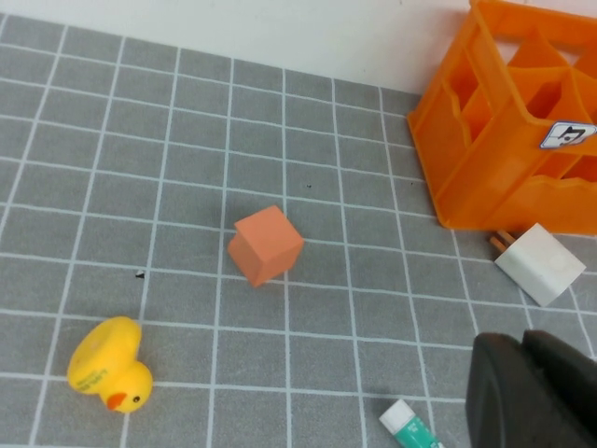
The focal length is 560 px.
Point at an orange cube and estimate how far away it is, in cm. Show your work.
Position in the image: (266, 245)
Edges: (236, 263), (291, 226)
Apparent size = sqrt((291 - 236)**2 + (263 - 226)**2) = 66 px
Physical size ~ 4.9 cm
Distance = focal length * physical size / apparent size = 560 * 4.9 / 66 = 41.6 cm
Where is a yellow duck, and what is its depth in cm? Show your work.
Position in the image: (104, 368)
Edges: (81, 342), (152, 382)
Apparent size = sqrt((152 - 81)**2 + (382 - 342)**2) = 81 px
Physical size ~ 4.8 cm
Distance = focal length * physical size / apparent size = 560 * 4.8 / 81 = 33.2 cm
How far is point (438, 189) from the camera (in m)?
0.48
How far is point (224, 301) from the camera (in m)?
0.39
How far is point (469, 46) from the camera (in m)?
0.45
